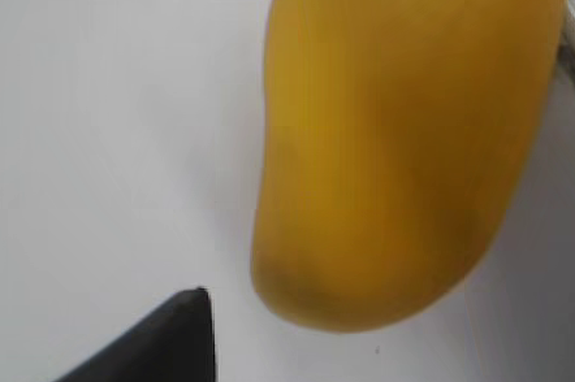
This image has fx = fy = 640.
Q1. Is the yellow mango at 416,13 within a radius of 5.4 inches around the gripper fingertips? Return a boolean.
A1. True

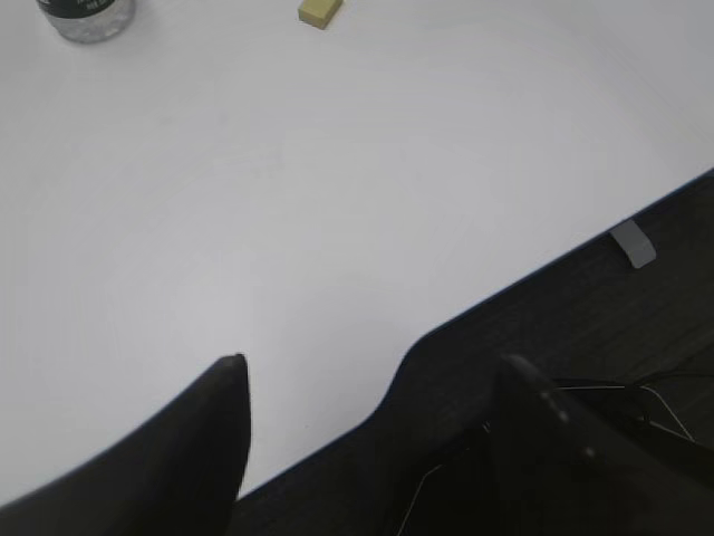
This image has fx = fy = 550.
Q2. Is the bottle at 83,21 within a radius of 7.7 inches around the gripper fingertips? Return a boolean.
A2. False

